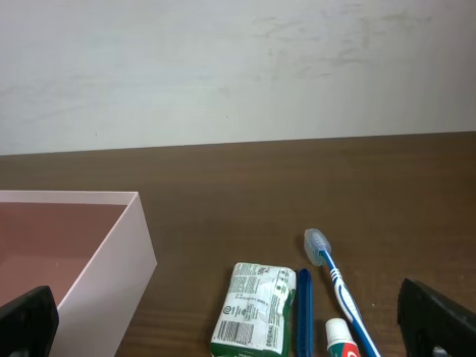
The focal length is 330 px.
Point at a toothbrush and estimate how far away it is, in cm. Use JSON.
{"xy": [317, 245], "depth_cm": 32.5}
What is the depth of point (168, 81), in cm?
58.5
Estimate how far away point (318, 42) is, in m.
0.525
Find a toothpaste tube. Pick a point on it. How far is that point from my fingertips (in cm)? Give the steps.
Where the fingertips would meet: pixel (213, 304), depth ~ 9.5 cm
Toothpaste tube: pixel (342, 347), depth ~ 22.9 cm
Forward = object depth - fingertip depth = 22.9 - 9.5 = 13.4 cm
Right of the fingertips ~ 9.0 cm
Down from the fingertips ~ 8.0 cm
Total distance = sqrt(forward**2 + right**2 + down**2) = sqrt(13.4**2 + 9.0**2 + 8.0**2) = 18.0 cm
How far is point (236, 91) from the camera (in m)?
0.579
